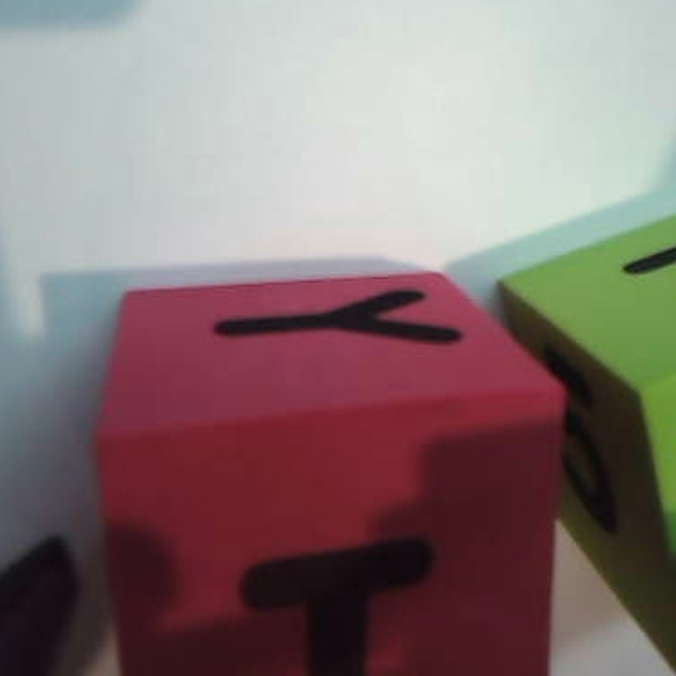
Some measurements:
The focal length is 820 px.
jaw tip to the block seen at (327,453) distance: 1.9 centimetres
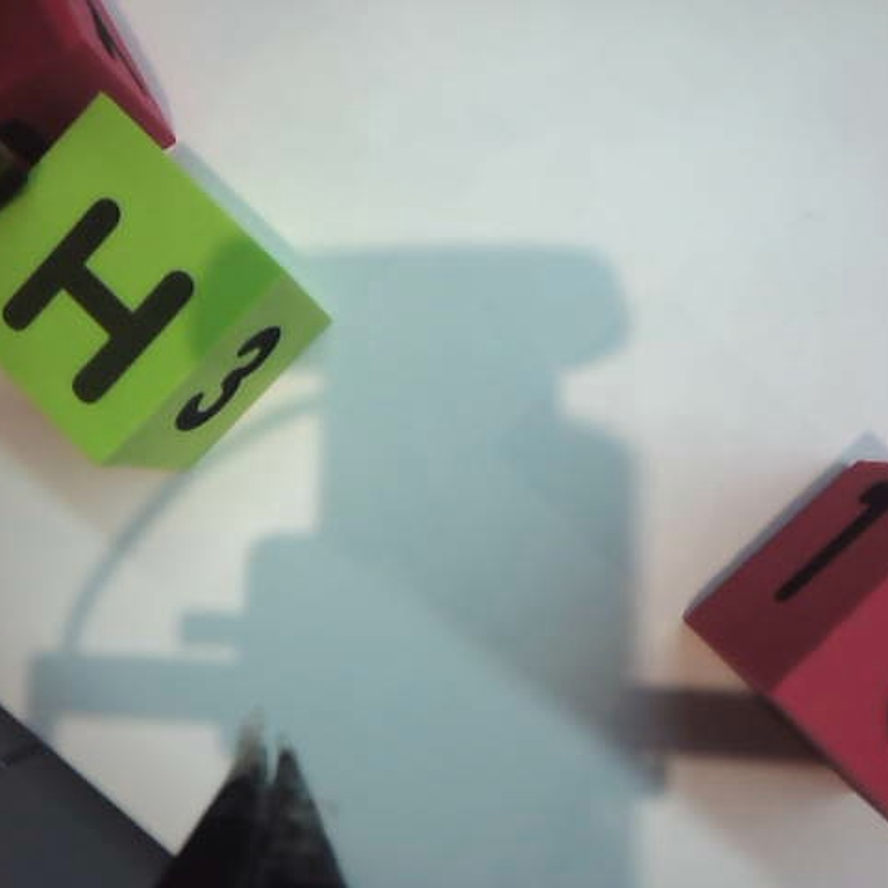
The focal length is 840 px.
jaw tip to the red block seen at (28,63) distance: 13.8 centimetres
